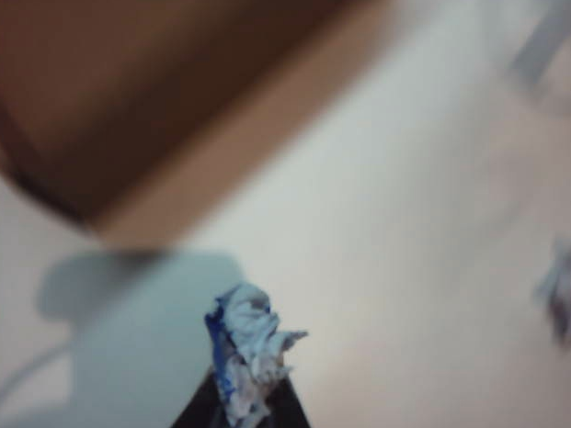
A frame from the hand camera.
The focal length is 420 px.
Q1. Which of the surface at (129, 302) and the surface at (514, 50) is at the front, depth-wise?
A1. surface at (129, 302)

Q2. Next, the distance between the surface at (129, 302) and the surface at (514, 50). [cm] Number only.
A2. 22.2

Q3. Tell me the distance between the camera and the surface at (489, 93). [cm] Number only.
A3. 20.7

